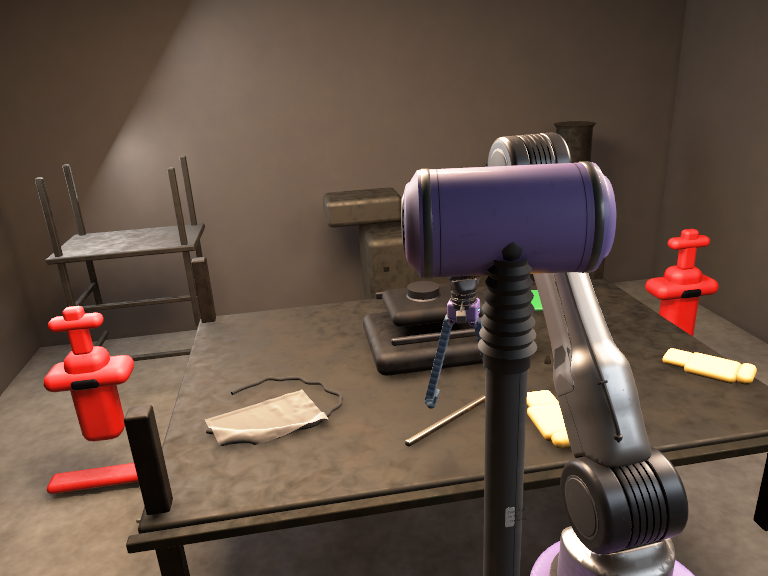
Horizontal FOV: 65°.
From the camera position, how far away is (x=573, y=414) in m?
0.935

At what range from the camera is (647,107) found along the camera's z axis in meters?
4.554

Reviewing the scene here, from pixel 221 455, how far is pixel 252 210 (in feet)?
9.240

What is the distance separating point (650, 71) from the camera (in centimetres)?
446.0

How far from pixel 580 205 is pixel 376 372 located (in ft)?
5.222

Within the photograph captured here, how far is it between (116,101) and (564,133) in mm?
2978

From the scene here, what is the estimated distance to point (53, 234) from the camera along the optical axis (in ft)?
10.476

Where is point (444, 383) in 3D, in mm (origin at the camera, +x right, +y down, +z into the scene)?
(210, 332, 2085)

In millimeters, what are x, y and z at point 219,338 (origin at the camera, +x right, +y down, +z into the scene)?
(-691, 212, 2522)

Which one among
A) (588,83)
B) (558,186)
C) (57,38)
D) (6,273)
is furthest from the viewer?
(588,83)

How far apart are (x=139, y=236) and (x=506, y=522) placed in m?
3.239

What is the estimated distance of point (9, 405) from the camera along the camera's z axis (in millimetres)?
3672

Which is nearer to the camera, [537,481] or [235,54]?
[537,481]

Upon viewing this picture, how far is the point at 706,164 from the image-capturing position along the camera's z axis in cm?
430.2

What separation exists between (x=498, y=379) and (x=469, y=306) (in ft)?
2.511

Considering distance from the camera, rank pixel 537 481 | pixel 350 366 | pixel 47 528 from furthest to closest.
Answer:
pixel 47 528 > pixel 350 366 > pixel 537 481

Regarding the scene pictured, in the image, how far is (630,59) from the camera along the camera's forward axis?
4.404m

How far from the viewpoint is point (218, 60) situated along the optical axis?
3956 millimetres

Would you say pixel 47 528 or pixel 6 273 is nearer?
pixel 47 528

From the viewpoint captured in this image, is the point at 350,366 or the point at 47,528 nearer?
the point at 350,366

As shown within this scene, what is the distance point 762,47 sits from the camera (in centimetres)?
369.5

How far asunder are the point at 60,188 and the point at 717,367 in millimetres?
4012

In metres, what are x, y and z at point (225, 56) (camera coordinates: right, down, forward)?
(-1.044, -1.525, 3.954)
